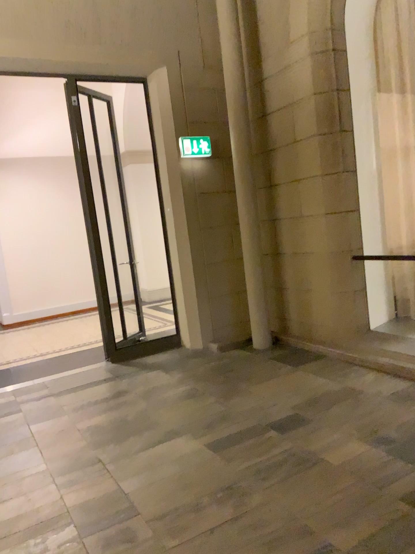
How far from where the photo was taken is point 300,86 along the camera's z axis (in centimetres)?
461

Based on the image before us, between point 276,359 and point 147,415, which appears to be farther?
point 276,359

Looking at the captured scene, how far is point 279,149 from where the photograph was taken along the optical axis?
16.0 ft

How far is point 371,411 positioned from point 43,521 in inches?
85.1

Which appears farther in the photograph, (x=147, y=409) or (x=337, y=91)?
(x=337, y=91)

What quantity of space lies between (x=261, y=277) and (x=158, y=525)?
10.3 ft

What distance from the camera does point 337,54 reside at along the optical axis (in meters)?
4.45

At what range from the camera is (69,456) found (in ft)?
9.98

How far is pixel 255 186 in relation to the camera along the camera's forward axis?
4.88 meters

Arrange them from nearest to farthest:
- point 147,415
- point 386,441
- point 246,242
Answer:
point 386,441 → point 147,415 → point 246,242

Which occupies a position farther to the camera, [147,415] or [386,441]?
[147,415]

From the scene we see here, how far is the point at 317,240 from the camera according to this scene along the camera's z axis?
4.82 m

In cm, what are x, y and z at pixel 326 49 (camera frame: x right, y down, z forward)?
(116, -214, 446)

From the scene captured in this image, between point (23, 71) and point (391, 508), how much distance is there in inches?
177

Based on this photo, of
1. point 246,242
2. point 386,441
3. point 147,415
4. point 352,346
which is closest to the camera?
point 386,441

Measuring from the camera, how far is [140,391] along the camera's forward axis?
4.07 metres

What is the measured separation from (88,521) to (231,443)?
3.32 feet

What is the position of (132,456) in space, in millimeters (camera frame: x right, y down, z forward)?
(-478, 1187, 2947)

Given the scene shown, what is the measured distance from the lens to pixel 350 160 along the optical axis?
4570 millimetres

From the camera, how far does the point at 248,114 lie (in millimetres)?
4832

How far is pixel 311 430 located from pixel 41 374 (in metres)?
2.96

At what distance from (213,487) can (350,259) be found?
2.86 metres

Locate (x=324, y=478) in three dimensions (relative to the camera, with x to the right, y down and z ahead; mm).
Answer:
(628, 1105, 2459)
